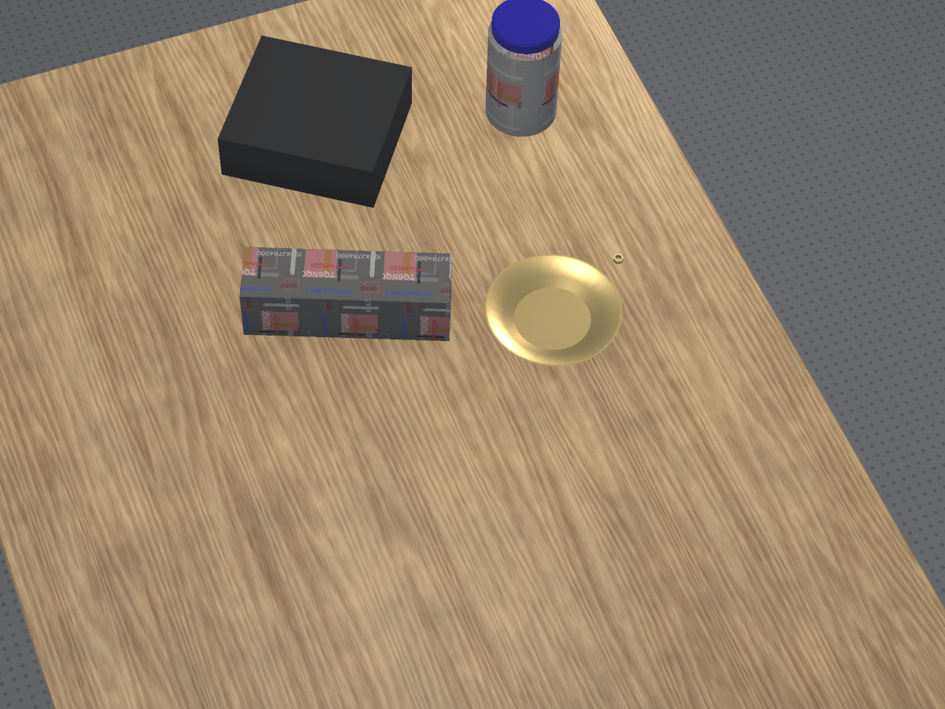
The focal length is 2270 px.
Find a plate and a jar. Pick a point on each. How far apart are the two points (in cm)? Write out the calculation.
Plate: at (553, 309), depth: about 237.1 cm
Jar: at (523, 67), depth: about 240.7 cm
Gap across the image: about 25.9 cm
Depth gap = 240.7 - 237.1 = 3.6 cm
Distance = sqrt(gap across the image^2 + depth gap^2) = sqrt(25.9^2 + 3.6^2) = 26.1 cm
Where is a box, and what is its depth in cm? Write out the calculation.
Position in the image: (346, 294)
Opposite edges: (240, 290), (450, 297)
Apparent size = sqrt((450 - 240)^2 + (297 - 290)^2) = 210 px
Physical size: about 21.3 cm
Distance from the camera = focal length * physical size / apparent size = 2270 * 21.3 / 210 = 230.2 cm
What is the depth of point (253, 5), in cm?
367.9
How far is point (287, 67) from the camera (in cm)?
247.8
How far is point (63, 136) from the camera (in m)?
2.50
